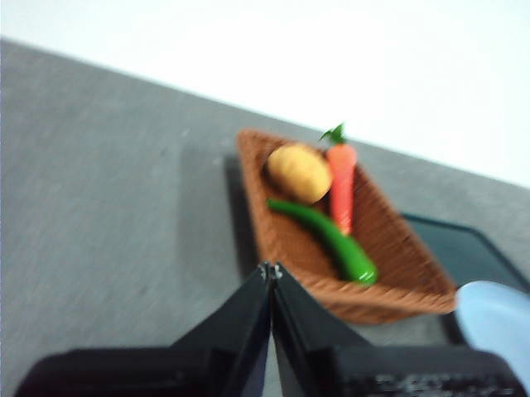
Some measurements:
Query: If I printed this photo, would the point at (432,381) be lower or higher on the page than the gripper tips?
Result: In the photo, the point at (432,381) appears lower than the gripper tips.
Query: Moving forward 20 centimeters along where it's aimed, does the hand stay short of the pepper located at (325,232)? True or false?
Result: true
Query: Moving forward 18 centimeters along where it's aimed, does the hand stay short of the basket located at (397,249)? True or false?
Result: true
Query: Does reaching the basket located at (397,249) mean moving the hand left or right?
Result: Confirmed: right.
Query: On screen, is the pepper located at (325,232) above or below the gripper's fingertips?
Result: In the camera image, the pepper located at (325,232) is above the gripper's fingertips.
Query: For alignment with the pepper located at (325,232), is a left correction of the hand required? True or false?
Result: false
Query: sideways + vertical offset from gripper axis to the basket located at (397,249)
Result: It's 13.9 centimeters right and 12.8 centimeters down.
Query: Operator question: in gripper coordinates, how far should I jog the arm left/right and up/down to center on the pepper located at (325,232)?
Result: Move 5.9 centimeters right and 11.1 centimeters down.
